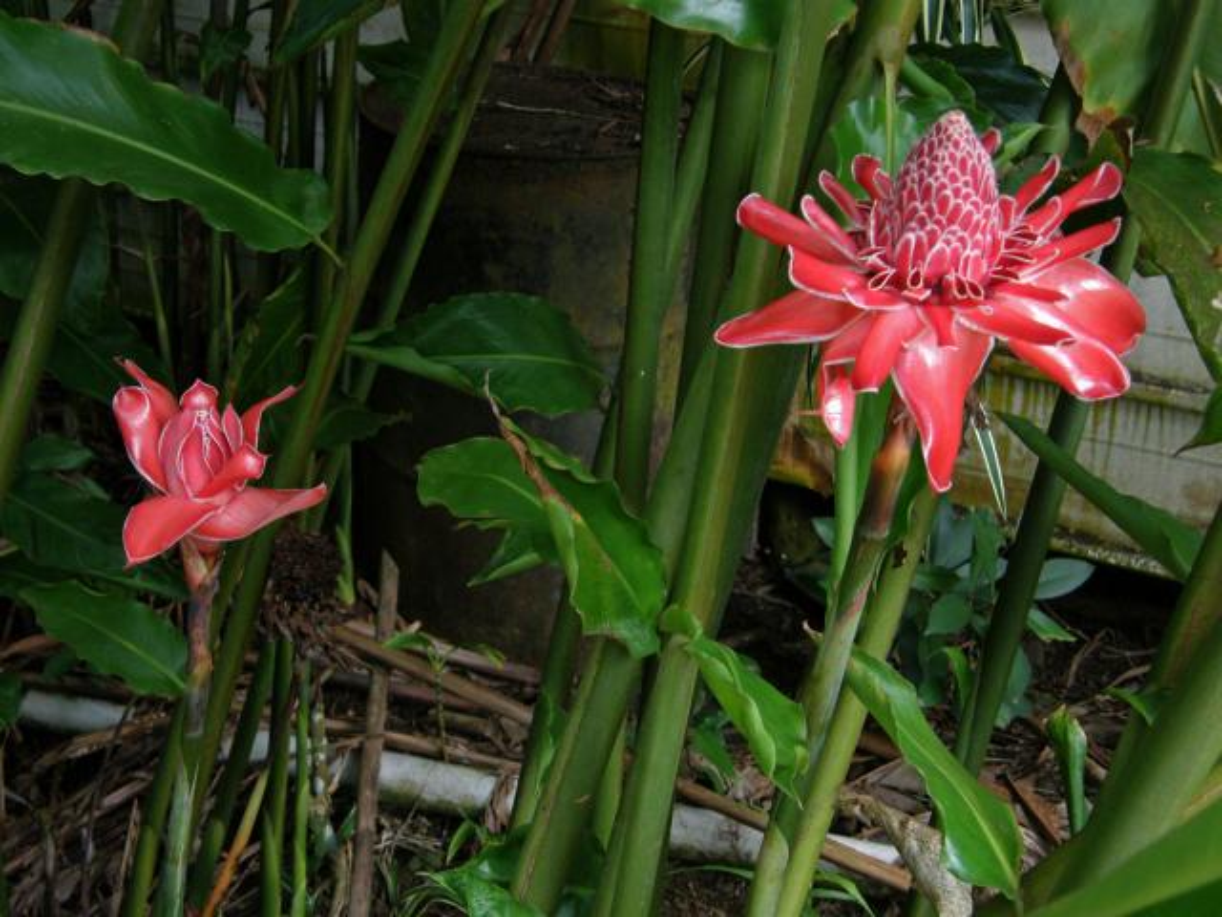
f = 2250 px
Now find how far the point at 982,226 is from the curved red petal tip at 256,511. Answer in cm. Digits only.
35.5
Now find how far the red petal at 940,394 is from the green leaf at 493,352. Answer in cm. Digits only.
51.5
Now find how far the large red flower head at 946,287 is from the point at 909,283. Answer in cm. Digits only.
1.5
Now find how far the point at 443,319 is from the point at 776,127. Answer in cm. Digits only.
45.3
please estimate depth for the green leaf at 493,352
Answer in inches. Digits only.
52.5
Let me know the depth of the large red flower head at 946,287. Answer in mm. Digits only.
868
